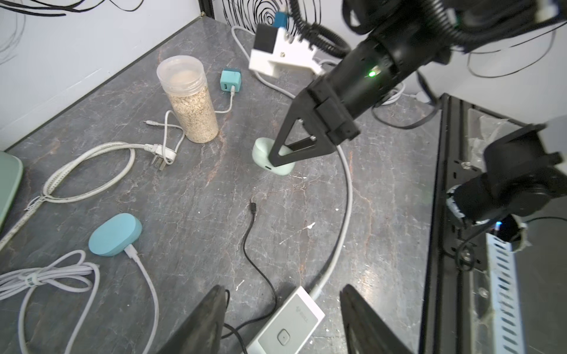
the point at (135, 143)/the blue case @ (115, 230) closer to camera: the blue case @ (115, 230)
the point at (340, 342) depth from viewpoint: 257 millimetres
true distance the blue case @ (115, 230) to the point at (342, 330): 333 millimetres
3D distance between the point at (340, 342) and the point at (135, 143): 436 millimetres
the point at (342, 330) vs the point at (186, 230) closest: the point at (342, 330)
